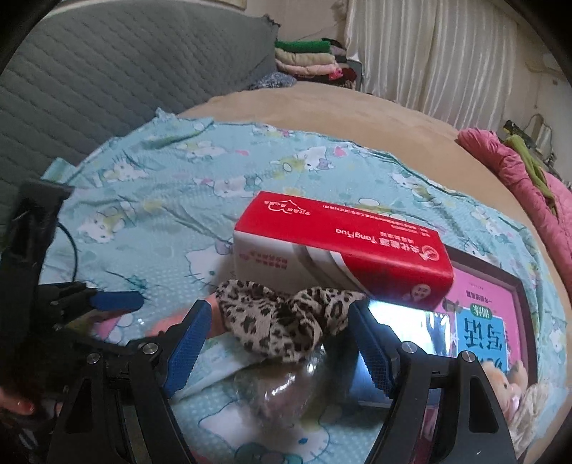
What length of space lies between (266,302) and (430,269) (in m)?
0.121

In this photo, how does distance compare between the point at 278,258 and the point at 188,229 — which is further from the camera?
the point at 188,229

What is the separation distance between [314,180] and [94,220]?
1.254 feet

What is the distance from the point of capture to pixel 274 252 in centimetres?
15.6

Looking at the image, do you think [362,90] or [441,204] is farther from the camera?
[362,90]

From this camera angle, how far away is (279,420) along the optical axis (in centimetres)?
12.5

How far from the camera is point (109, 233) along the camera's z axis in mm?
255

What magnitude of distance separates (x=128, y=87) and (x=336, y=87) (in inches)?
53.35

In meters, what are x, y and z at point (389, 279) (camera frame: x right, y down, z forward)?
(0.076, 0.025, 0.142)

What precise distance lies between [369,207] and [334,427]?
29.6 centimetres

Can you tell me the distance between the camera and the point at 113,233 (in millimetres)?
255

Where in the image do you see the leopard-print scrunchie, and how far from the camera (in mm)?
(282, 323), 119 mm

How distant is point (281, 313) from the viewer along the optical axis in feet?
0.406

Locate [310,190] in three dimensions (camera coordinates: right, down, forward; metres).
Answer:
(0.046, -0.087, 0.345)

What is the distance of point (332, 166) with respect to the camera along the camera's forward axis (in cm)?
40.0

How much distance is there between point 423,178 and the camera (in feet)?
1.339

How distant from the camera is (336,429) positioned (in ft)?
0.427

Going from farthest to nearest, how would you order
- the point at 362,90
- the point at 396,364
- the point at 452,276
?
the point at 362,90 → the point at 452,276 → the point at 396,364
